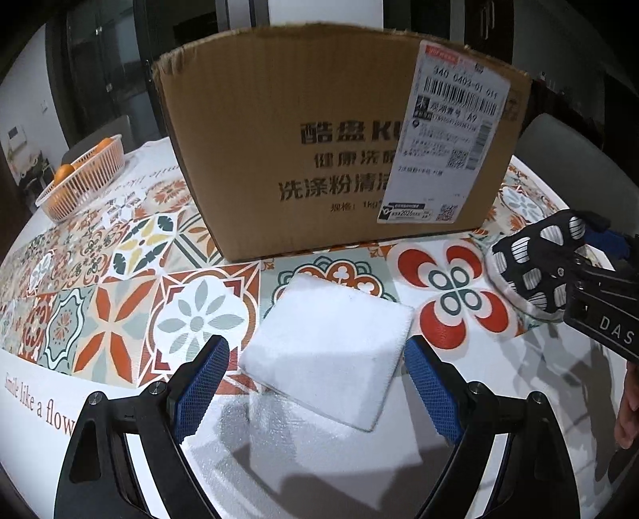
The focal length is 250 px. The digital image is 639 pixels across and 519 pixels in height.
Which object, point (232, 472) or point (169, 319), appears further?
point (169, 319)

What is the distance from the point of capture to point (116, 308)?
0.513ft

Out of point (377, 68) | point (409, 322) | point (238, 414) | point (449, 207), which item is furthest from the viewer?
point (449, 207)

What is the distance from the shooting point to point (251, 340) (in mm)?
137

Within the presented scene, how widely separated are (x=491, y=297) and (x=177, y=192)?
34.8cm

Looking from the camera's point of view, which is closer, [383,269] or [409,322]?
[409,322]

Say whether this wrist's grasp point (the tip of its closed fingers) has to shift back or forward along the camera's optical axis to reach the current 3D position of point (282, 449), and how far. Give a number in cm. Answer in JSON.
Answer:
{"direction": "back", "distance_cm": 3.0}

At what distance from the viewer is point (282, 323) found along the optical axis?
142 millimetres

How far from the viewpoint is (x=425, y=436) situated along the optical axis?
98 mm

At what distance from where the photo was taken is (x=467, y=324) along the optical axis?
0.137 metres

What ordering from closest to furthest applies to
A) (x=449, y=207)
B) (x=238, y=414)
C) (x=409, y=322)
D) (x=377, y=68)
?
(x=377, y=68) < (x=238, y=414) < (x=409, y=322) < (x=449, y=207)

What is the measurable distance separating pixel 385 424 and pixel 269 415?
61mm

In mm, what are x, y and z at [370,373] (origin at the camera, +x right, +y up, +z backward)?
(29, -54, -121)

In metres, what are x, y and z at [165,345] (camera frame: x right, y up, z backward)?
(-0.101, -0.049, -0.138)

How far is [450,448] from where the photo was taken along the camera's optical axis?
0.091 metres

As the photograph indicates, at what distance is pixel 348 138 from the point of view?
0.378 feet

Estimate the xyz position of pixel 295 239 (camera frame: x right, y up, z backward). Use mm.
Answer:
(-15, 22, -169)

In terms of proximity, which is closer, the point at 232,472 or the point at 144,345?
the point at 232,472

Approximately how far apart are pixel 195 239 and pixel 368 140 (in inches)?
6.54

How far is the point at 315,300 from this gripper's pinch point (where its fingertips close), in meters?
0.026

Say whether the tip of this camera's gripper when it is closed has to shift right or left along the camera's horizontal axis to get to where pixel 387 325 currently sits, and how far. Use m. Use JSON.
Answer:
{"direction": "right", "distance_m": 0.041}

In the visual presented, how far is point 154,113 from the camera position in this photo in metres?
1.046

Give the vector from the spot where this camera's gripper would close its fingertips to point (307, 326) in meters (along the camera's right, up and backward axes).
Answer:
(-0.005, 0.003, -0.010)

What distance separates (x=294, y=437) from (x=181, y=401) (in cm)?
6.6

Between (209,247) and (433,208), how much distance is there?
0.597ft

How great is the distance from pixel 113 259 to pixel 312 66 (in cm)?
25.5

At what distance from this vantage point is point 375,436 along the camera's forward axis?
0.102 meters
